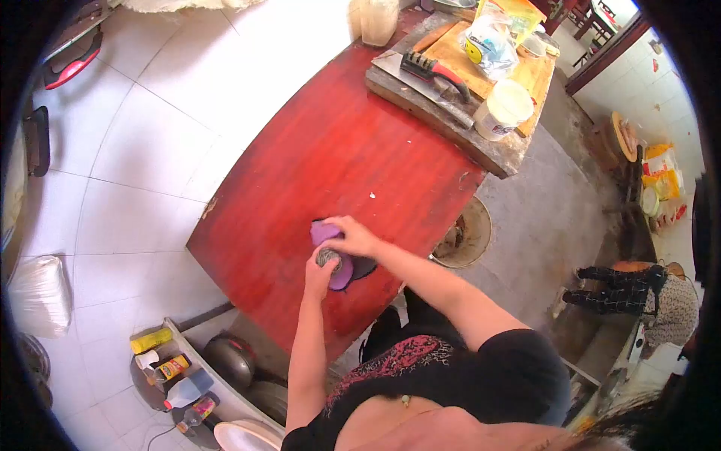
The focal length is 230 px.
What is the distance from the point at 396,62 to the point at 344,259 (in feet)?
1.784

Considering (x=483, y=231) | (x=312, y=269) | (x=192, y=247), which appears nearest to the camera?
(x=312, y=269)

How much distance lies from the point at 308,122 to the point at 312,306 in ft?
1.622

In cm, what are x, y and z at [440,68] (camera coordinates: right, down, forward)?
(20.7, -40.1, 44.5)

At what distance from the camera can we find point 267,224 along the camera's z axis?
59.7cm

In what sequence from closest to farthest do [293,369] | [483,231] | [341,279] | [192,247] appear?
[293,369]
[341,279]
[192,247]
[483,231]

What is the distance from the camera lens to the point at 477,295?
0.331 m

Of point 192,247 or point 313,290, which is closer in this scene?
point 313,290

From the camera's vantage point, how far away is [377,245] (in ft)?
1.519

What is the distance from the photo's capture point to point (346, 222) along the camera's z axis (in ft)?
1.746

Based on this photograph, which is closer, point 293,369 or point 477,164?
point 293,369

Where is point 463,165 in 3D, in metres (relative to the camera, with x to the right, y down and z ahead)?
(0.284, -0.172, 0.556)

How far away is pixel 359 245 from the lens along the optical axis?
1.534 feet

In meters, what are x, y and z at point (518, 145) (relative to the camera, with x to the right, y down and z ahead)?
(0.440, -0.229, 0.490)

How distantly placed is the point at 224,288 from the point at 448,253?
1151mm

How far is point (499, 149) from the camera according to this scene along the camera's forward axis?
19.52 inches

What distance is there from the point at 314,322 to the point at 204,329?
989mm

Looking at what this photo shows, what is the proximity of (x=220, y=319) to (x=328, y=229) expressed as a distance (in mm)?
1119

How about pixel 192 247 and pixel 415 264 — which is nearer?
pixel 415 264

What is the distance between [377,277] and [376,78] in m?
0.524

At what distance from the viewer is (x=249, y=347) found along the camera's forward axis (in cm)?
125.4

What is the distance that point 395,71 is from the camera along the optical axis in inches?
20.22

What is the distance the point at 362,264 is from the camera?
0.677 meters
